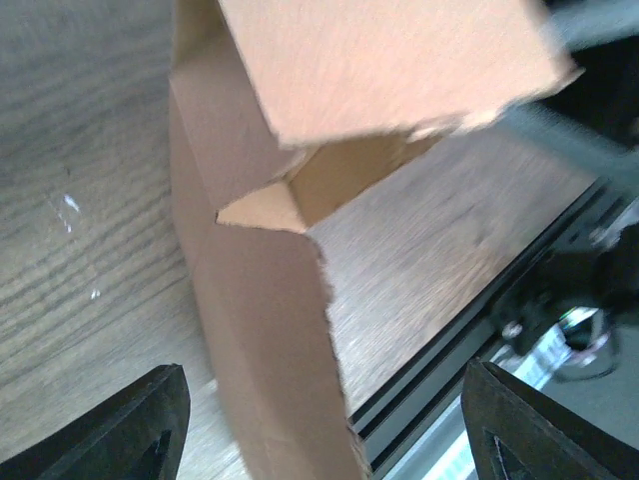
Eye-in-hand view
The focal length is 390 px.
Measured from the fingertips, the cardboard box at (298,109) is 6 cm away.
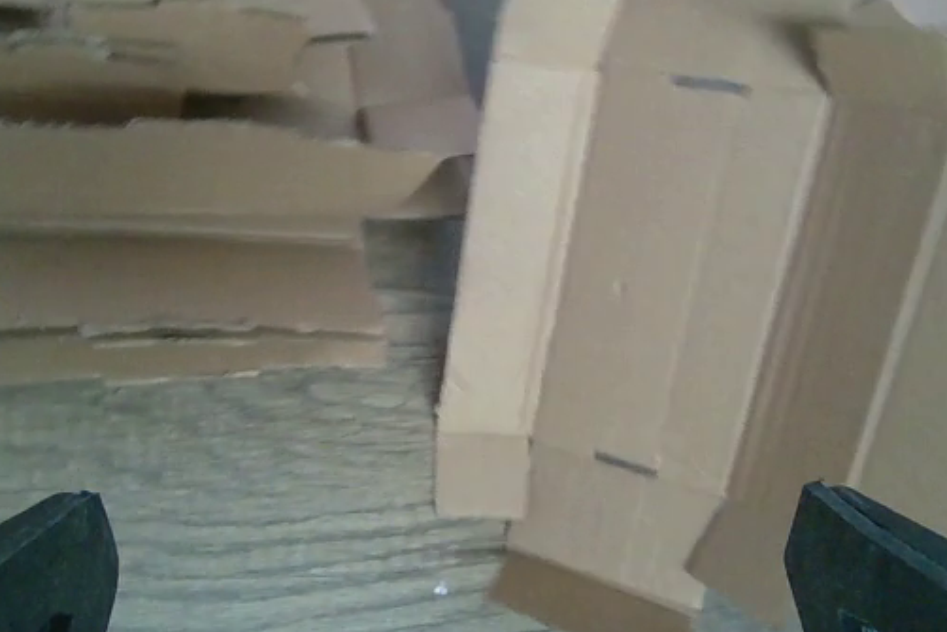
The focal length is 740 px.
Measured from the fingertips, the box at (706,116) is 26 cm away.
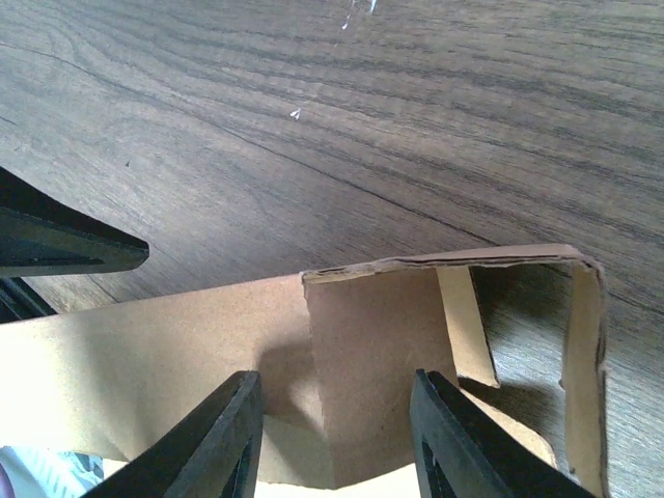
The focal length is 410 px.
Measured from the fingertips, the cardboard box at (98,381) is 8 cm away.
